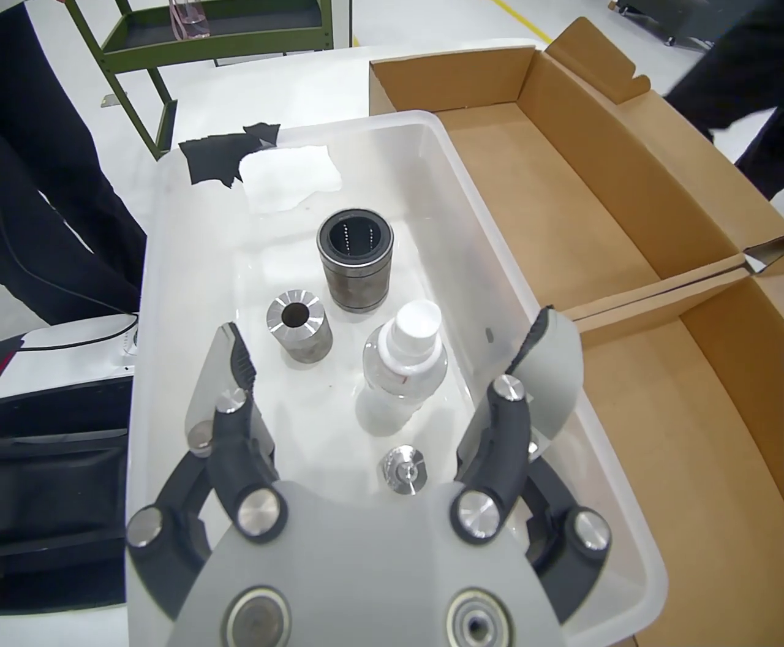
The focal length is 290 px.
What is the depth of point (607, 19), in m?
2.090
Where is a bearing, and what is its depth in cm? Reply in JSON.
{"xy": [356, 258], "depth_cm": 18.7}
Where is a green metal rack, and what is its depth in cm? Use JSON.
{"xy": [220, 38], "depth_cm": 74.8}
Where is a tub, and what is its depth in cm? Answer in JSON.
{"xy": [467, 185], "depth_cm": 17.9}
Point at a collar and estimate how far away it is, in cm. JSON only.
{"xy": [299, 325], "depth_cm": 19.4}
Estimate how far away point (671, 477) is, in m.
0.190
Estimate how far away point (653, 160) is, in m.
0.242
